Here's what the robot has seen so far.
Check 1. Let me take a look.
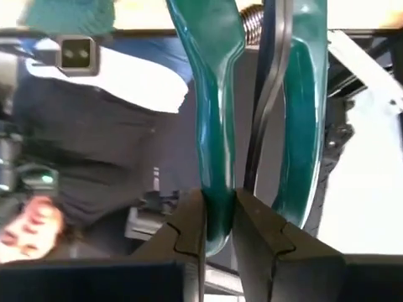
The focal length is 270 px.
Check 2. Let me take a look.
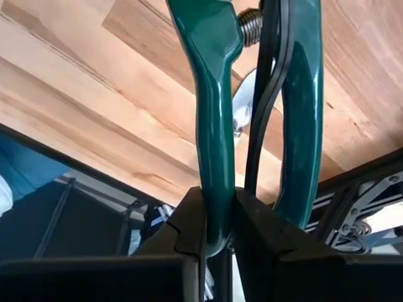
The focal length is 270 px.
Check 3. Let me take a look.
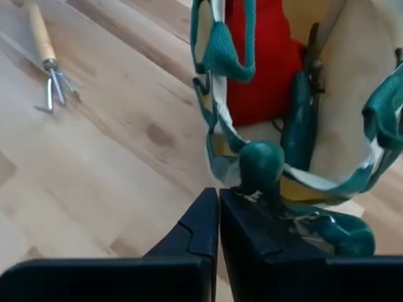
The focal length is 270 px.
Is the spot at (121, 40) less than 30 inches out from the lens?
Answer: yes
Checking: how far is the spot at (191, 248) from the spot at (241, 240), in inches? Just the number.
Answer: 0.7
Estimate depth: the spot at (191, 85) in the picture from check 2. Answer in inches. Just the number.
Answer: 9.8
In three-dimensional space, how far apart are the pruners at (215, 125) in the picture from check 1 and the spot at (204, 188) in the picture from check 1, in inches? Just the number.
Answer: 0.9
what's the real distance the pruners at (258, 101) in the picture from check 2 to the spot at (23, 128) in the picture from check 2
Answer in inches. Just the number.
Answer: 12.0
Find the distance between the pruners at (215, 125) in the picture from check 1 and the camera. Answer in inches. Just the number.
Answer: 3.5
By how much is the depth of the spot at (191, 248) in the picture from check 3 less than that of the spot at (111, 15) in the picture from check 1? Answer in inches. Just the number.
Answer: 10.1
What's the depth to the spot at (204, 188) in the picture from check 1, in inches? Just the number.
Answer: 3.8
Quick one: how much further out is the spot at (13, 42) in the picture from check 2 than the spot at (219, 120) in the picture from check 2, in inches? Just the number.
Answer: 5.4
